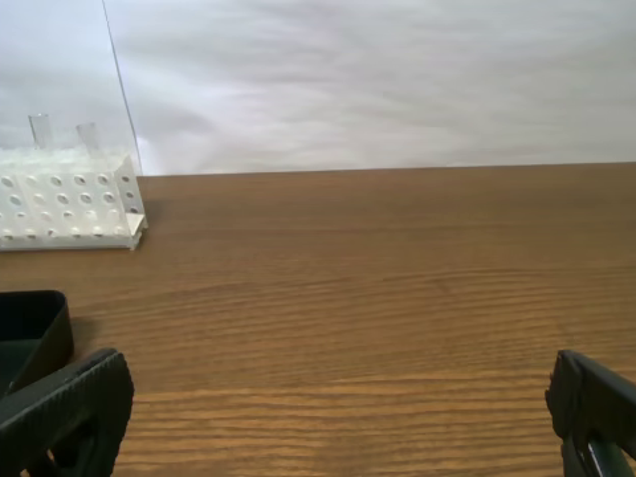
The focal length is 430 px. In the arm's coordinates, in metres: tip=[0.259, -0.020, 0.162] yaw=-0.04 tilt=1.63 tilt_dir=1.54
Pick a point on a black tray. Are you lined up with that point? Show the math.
Black tray: at (9, 326)
Going straight down, the gripper lands: below the picture
Error right in the picture ≈ -0.265 m
Error up in the picture ≈ 0.162 m
Picture right, in the arm's axes = (cos(yaw), sin(yaw)) = (cos(-0.04), sin(-0.04)) = (0.999, -0.040)
Picture up, in the arm's axes = (-sin(yaw), cos(yaw)) = (0.040, 0.999)
Move = error right × picture right + error up × picture up = -0.265 × (0.999, -0.040) + 0.162 × (0.040, 0.999) = (-0.258, 0.172) m
Goal = tip + move = (0.259, -0.020) + (-0.258, 0.172) = (0.001, 0.152) m
Distance to move = √((-0.258)² + 0.172²) = 0.310 m
Lined up (within 0.02 m)? 0.310 ≥ 0.02, so no
